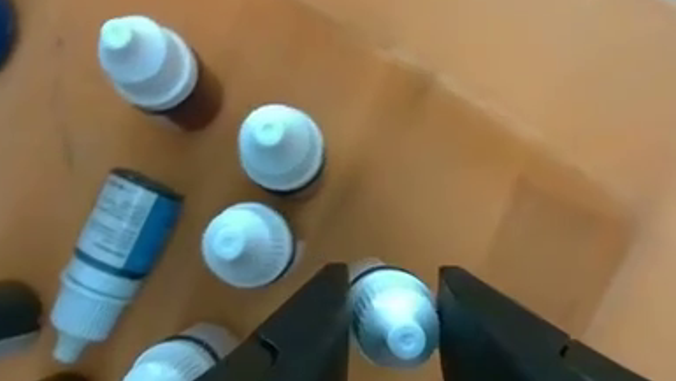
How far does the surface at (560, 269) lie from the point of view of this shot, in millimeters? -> 149 millimeters
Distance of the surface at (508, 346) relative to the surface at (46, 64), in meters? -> 0.144 meters
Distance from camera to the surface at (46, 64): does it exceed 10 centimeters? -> yes
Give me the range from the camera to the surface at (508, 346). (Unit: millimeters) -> 72 millimeters
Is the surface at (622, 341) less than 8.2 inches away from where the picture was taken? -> yes
